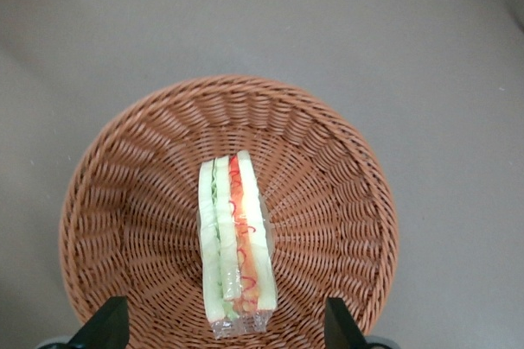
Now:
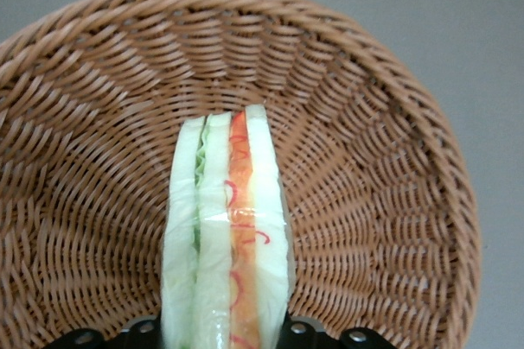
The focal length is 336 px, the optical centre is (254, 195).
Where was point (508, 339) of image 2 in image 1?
[446, 283]
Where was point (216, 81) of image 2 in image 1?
[223, 127]
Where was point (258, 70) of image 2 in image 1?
[248, 118]
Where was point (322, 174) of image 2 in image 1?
[296, 179]
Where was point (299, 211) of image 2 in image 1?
[282, 204]
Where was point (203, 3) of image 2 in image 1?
[210, 91]
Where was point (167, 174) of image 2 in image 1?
[198, 188]
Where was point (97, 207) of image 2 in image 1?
[157, 212]
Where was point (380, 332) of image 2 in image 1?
[345, 279]
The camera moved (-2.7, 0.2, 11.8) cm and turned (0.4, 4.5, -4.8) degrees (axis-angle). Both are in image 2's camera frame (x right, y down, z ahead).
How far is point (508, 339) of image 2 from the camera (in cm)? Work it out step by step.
Match in image 1: (446, 283)
Lens distortion: small
With the camera's turn undone = (446, 283) rotated by (-0.4, -4.5, 4.8) degrees = (405, 296)
Disparity in x = 405 - 508 = -103 px
Pixels from centre = 405 - 254 = 151 px
Depth = (focal length × move right - pixels from centre × move ahead) / disparity = (336 × (-2.7) - 151 × 11.8) / (-103) = (-907.2 - 1781.8) / (-103) = -2689 / (-103) = 26.1 cm
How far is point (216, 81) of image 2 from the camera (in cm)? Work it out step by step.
Match in image 1: (223, 127)
Lens distortion: small
With the camera's turn undone = (223, 127) rotated by (-0.4, -4.5, 4.8) degrees = (202, 125)
Disparity in y = 125 - 81 = 44 px
Pixels from centre = 125 - 195 = -70 px
Depth = (focal length × move down - pixels from centre × move ahead) / disparity = (336 × 0.2 - (-70) × 11.8) / 44 = (67.2 - (-826)) / 44 = 893.2 / 44 = 20.3 cm
